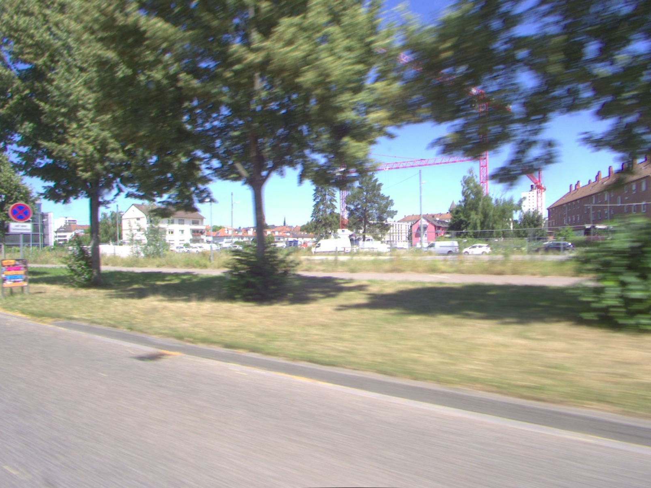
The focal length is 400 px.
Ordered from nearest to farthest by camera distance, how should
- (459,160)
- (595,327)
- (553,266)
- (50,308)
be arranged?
(595,327) → (553,266) → (459,160) → (50,308)

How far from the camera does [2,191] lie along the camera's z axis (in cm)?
2386

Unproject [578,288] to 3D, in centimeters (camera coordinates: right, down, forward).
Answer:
(413, 70, 623)

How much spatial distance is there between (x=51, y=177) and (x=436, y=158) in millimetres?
19380

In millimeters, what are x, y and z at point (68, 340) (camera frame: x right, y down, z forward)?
(-4591, 1671, 7445)

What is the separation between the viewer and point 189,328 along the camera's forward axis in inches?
284

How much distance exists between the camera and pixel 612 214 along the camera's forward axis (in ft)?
22.6

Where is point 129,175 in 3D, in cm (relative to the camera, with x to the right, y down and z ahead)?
(-670, -226, 1420)

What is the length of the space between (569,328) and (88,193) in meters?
18.2

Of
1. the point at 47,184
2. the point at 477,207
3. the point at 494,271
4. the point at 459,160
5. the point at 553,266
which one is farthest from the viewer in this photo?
the point at 477,207

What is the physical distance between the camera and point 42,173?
1854cm

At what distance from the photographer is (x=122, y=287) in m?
17.1

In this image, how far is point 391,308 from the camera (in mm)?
9640

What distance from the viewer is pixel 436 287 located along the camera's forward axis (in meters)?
12.3

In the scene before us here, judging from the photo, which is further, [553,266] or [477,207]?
[477,207]

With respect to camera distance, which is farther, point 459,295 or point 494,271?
point 494,271

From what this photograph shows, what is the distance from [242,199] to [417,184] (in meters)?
34.8

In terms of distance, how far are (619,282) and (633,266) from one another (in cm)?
37

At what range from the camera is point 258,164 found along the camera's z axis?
13467 millimetres

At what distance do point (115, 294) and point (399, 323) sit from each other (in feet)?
36.3

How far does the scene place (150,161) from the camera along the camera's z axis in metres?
13.0

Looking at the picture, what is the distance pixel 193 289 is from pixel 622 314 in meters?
13.7

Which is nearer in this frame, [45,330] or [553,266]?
[553,266]
